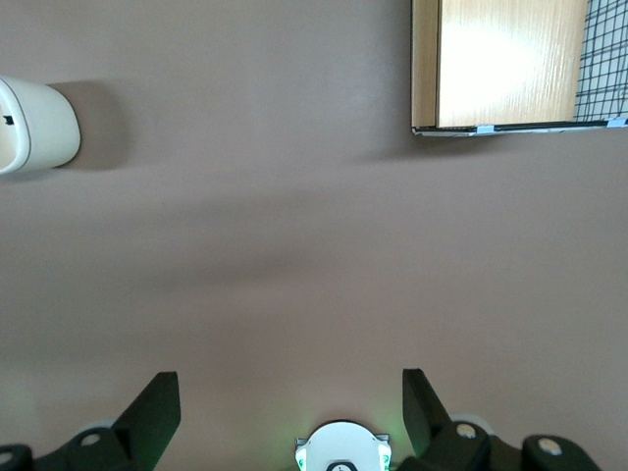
What is the distance between the camera and pixel <345, 441>? Answer: 0.721 m
How much further from the camera does pixel <505, 142> appear to be than pixel <130, 425>? Answer: 0.480 m
depth from camera for pixel <549, 359> Answer: 0.700 m
How far back from the lens is pixel <162, 158>? Answer: 0.610 m
distance camera pixel <353, 19> Answer: 0.547 m
Camera-to-pixel <208, 180> range? Answer: 0.619 m
